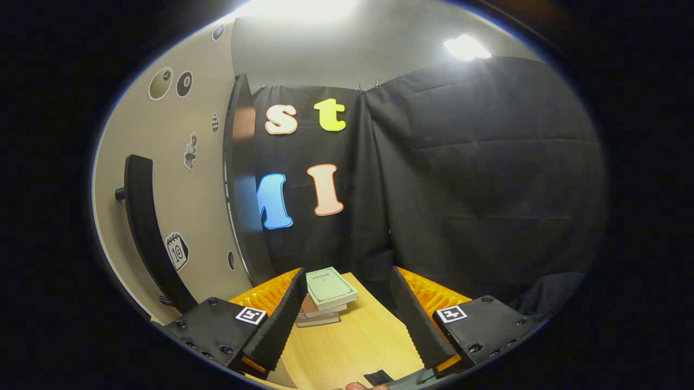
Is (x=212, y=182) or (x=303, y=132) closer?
(x=212, y=182)

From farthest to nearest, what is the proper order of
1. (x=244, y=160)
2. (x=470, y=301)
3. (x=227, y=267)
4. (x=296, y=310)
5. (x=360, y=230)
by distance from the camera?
(x=360, y=230), (x=244, y=160), (x=227, y=267), (x=296, y=310), (x=470, y=301)

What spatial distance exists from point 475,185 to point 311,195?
79.8 centimetres

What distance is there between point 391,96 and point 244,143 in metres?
0.907

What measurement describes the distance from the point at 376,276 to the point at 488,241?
0.690 meters

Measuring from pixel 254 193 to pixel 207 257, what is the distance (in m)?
0.395

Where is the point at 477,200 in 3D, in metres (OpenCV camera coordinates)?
(0.533, 0.005, 0.573)

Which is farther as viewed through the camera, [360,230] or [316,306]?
[360,230]

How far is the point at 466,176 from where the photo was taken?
1.987 ft

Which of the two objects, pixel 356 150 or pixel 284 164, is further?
pixel 356 150

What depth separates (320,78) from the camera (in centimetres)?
97.0

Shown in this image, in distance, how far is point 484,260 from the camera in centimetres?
53.4

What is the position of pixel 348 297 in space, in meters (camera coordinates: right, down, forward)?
(0.000, 0.389, 0.511)

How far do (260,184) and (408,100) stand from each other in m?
0.950

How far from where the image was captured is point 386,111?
911mm

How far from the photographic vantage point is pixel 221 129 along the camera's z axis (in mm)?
271

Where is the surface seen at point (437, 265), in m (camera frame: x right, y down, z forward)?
(0.429, 0.363, 0.703)

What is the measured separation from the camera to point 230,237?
0.971ft

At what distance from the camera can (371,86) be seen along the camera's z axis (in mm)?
1092

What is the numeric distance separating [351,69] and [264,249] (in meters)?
1.572

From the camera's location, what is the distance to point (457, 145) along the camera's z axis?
0.622m

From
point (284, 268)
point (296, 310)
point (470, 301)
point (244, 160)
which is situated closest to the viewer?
point (470, 301)

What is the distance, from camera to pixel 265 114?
2.634 ft
